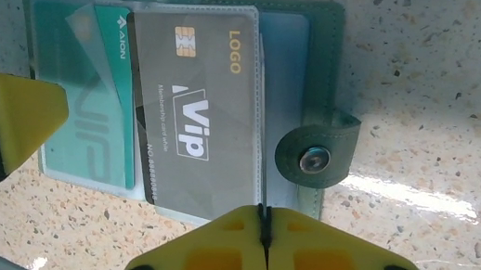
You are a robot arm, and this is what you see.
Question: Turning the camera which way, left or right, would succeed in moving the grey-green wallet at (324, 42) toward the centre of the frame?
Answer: Right.

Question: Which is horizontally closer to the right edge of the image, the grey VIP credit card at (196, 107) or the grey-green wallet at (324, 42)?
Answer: The grey-green wallet.

